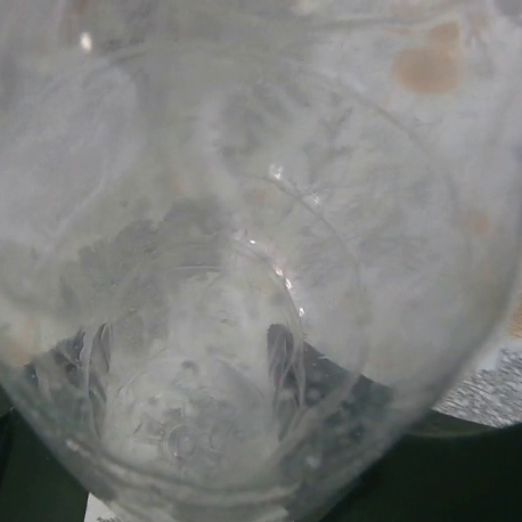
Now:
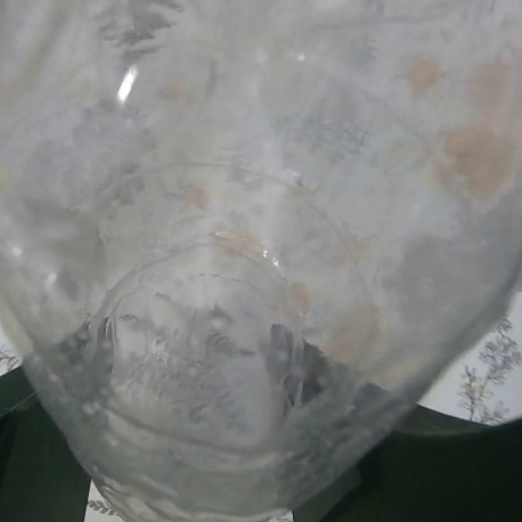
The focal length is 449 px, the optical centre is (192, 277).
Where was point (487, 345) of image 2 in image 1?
hidden
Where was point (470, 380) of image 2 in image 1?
hidden
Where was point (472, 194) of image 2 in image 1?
[507, 332]
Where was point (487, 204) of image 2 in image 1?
[520, 344]
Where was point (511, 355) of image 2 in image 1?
out of view
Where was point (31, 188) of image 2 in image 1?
[118, 252]
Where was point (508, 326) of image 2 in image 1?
out of view
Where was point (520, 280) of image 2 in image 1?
out of view
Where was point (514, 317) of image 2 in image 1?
out of view
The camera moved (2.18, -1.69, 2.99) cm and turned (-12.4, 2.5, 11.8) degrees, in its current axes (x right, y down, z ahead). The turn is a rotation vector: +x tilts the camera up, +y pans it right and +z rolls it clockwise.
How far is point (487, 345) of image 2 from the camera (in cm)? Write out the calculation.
Same point in image 1: hidden, so can't triangulate
Depth by eye ≈ 21.7 cm
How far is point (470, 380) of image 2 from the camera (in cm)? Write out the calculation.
Same point in image 1: hidden, so can't triangulate
Depth by eye ≈ 21.7 cm
